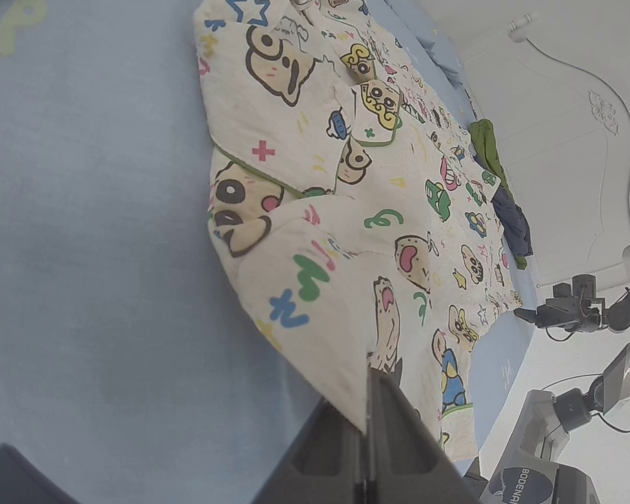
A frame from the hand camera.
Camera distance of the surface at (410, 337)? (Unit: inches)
around 4.9 inches
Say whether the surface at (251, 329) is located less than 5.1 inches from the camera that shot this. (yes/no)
yes
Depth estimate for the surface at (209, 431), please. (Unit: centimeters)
around 7.3 centimeters
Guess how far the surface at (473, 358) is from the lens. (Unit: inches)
around 8.5 inches
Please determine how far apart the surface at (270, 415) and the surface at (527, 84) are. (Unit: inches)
around 57.6 inches
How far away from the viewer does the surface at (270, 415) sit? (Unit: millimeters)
around 87 millimeters
